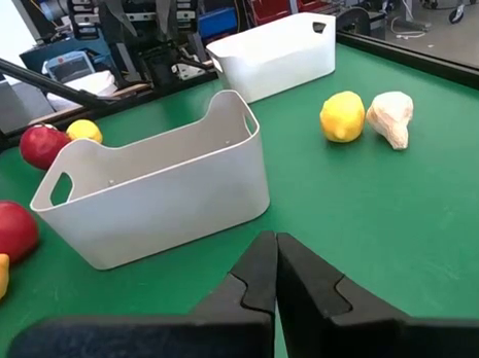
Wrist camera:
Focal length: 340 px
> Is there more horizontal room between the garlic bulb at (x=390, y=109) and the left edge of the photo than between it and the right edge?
Yes
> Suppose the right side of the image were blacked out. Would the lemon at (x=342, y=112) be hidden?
Yes
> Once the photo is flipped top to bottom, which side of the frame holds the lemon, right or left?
Right
